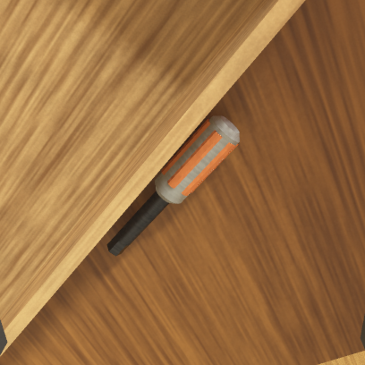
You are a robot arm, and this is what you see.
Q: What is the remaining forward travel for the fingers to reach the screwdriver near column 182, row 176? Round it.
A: 4 in
